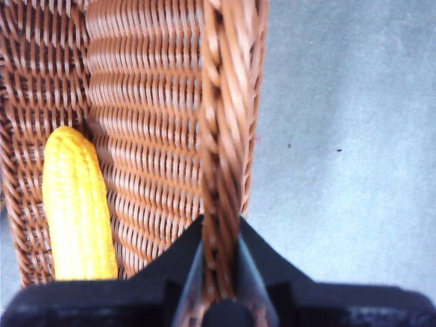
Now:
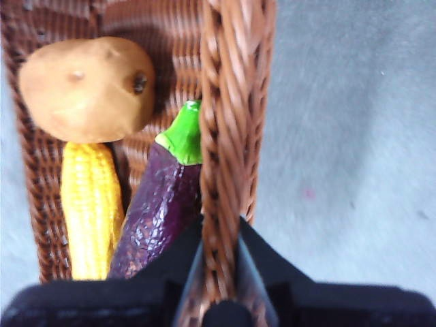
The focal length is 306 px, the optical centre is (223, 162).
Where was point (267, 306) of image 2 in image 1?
on the gripper
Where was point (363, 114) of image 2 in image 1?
[296, 74]
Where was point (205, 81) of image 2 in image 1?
moved
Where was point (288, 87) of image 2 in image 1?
hidden
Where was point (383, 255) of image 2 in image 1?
[311, 183]
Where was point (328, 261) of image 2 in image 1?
[270, 192]
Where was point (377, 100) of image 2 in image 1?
[306, 64]
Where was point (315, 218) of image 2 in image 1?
[260, 157]
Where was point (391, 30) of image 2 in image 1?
[315, 12]
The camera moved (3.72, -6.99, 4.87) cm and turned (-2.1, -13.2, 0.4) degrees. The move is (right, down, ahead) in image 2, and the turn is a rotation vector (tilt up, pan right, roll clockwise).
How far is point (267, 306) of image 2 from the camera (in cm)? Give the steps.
Same point in image 1: it moves with the camera, so can't triangulate
Depth ≈ 6.3 cm
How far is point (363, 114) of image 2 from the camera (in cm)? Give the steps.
Same point in image 1: (296, 74)
Lens distortion: small
Corrected for the turn = (296, 74) rotated by (2.1, 13.2, -0.4) degrees = (377, 52)
Shift in y = 52 - 114 = -62 px
Pixels from centre = 52 - 162 = -110 px
Depth = (focal length · move down - pixels from centre · move ahead) / shift = (306 · (-6.99) - (-110) · 4.87) / (-62) = (-2138.94 - (-535.7)) / (-62) = -1603.24 / (-62) = 25.9 cm
